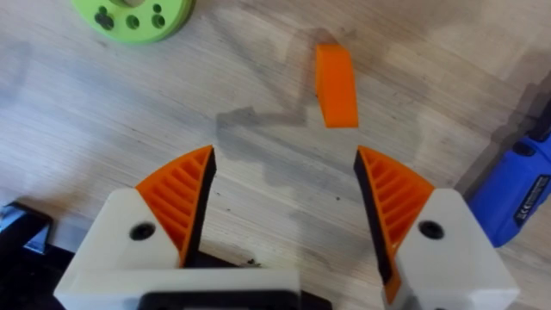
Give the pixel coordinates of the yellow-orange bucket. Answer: no yellow-orange bucket visible
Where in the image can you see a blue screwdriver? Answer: 516,186
